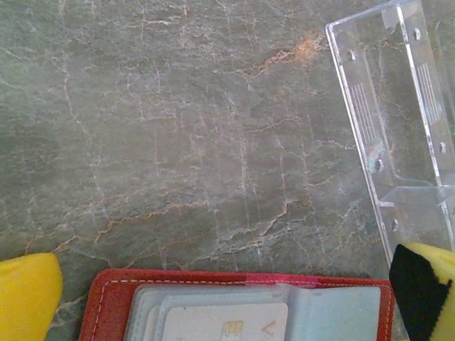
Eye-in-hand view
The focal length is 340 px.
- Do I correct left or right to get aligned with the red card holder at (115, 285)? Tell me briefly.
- That's left.
